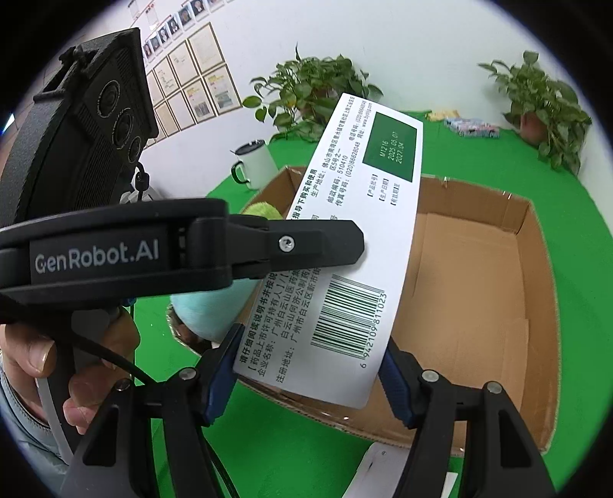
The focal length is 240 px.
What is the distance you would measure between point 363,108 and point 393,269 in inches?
4.60

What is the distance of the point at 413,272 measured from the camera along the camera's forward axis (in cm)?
25.6

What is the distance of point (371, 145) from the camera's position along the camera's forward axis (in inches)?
4.96

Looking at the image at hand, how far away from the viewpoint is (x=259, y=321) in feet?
0.319

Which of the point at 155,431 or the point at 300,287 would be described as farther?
the point at 155,431

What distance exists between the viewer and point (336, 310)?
99mm

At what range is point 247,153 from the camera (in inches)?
18.31

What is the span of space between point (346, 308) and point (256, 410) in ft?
0.572

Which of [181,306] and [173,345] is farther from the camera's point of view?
[173,345]

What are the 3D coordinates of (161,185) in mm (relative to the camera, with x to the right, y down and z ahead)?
(-1507, -803, 2006)

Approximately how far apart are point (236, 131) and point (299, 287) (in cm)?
141.6

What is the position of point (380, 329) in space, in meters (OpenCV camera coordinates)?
(0.031, 0.028, 0.097)

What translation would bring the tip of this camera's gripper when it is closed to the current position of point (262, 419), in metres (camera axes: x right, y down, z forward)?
(-0.045, 0.114, 0.062)

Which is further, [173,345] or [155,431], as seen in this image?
[173,345]

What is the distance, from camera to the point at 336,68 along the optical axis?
653 mm

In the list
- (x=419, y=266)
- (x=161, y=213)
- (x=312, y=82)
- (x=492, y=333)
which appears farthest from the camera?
(x=312, y=82)

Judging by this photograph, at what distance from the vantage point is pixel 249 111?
106.2 centimetres

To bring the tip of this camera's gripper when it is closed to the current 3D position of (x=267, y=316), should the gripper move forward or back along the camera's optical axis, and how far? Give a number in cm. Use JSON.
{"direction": "back", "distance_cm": 3.2}

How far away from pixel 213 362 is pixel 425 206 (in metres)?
0.327

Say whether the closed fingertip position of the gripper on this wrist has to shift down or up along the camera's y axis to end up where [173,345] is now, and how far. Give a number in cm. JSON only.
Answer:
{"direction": "down", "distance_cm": 7.5}

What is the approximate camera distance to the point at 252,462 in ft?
0.529

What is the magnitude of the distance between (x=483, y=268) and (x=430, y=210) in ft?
0.390

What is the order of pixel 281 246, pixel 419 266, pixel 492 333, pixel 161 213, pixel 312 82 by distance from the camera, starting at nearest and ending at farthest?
pixel 161 213, pixel 281 246, pixel 492 333, pixel 419 266, pixel 312 82

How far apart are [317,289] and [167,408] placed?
0.075m

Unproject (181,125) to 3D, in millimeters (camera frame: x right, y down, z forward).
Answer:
(-906, -981, 1297)

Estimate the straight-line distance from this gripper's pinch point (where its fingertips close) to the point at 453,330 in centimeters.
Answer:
16.4

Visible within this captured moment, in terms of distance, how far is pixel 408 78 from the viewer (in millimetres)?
643
